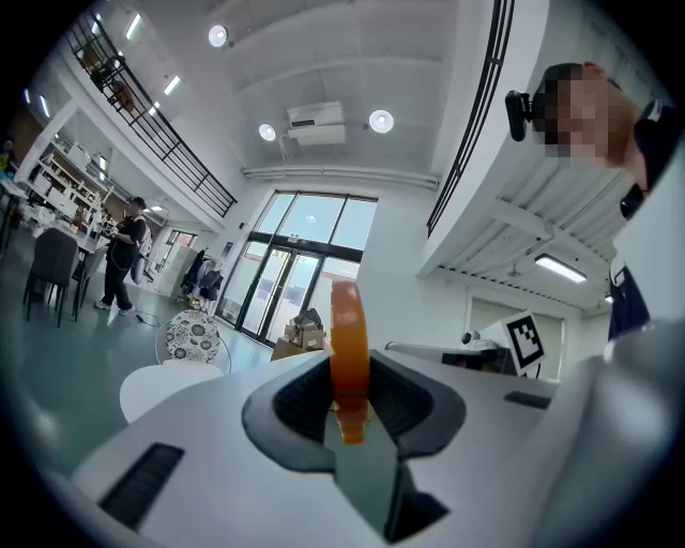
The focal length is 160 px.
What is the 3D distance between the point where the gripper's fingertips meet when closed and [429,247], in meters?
2.83

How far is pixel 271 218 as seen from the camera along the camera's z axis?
4.72 metres

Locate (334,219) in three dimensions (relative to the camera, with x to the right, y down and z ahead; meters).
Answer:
(-0.297, -1.462, 4.257)

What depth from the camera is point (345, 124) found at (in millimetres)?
3101

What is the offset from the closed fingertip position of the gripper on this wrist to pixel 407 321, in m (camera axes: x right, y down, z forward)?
(1.148, 0.846, 2.740)

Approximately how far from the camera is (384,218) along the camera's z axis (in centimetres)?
374.0

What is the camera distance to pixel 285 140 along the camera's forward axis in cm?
395.9

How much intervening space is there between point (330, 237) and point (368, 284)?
165.9cm

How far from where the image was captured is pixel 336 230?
4118 mm

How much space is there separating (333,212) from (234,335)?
4.13 m

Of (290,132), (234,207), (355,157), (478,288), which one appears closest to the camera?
(478,288)

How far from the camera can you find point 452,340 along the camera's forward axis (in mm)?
2576

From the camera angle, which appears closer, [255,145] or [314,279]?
[314,279]

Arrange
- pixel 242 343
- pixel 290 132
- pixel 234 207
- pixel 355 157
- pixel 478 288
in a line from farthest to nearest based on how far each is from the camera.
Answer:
pixel 234 207, pixel 355 157, pixel 290 132, pixel 242 343, pixel 478 288

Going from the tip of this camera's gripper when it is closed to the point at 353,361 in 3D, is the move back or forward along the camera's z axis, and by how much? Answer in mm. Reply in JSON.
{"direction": "back", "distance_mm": 25}

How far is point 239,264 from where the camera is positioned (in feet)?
14.04

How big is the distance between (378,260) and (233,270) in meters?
4.05

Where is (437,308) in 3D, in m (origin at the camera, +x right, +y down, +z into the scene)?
(1.766, 0.678, 2.836)

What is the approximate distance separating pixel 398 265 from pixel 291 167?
4.26m

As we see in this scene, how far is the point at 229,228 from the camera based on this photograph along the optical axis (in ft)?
14.48

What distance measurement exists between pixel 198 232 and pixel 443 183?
25.732ft

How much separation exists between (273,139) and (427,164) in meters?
4.49

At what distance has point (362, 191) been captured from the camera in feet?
13.84

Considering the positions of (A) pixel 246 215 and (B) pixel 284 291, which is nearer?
(B) pixel 284 291

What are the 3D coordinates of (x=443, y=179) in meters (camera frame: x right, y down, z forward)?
(2.310, -2.227, 3.147)

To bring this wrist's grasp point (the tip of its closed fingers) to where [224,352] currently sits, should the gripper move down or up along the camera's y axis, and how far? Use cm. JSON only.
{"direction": "down", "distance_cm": 130.7}

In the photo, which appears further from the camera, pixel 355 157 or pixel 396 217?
pixel 355 157
